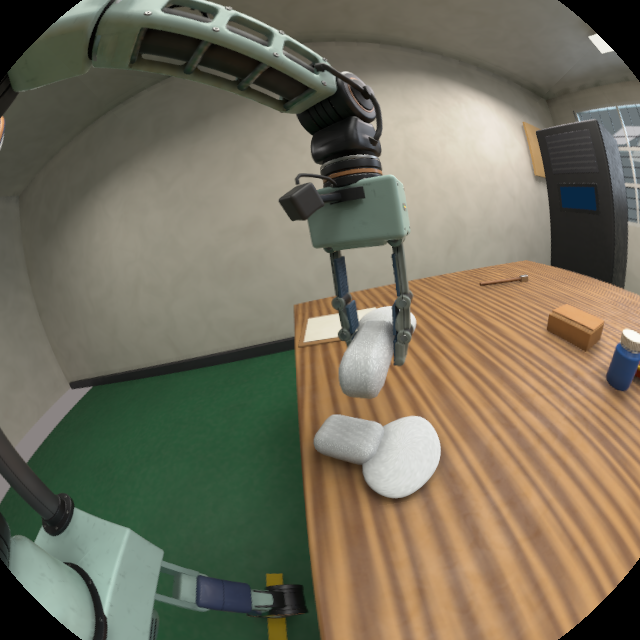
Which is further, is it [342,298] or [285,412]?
[285,412]

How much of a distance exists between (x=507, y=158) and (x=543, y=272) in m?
2.466

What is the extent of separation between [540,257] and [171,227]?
515.7 centimetres

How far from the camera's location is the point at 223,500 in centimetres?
97.8

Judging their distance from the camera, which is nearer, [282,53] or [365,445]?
[282,53]

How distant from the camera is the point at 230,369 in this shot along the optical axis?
2.395m

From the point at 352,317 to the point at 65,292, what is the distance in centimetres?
405.1

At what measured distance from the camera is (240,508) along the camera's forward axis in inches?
36.70

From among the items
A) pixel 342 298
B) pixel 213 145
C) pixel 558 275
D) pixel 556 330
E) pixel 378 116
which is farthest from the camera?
pixel 213 145

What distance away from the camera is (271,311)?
248.7 cm

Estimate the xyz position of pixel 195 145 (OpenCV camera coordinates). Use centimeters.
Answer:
(-128.0, -179.4, 177.9)

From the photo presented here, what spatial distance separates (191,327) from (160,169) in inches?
71.45

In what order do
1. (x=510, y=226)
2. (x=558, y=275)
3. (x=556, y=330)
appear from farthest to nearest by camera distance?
1. (x=510, y=226)
2. (x=558, y=275)
3. (x=556, y=330)

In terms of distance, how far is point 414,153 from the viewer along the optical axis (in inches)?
80.54

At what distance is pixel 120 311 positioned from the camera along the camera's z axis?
224.9cm

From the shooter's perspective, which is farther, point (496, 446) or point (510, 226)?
point (510, 226)

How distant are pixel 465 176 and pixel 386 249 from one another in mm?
1461

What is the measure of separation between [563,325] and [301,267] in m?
2.185

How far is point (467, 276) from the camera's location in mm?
1255

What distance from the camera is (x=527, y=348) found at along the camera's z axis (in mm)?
511

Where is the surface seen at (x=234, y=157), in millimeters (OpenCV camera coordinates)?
(-846, -1608, 1898)

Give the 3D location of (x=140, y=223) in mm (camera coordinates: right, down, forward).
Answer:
(-1961, -1054, 1965)

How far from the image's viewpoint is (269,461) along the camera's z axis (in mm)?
1235
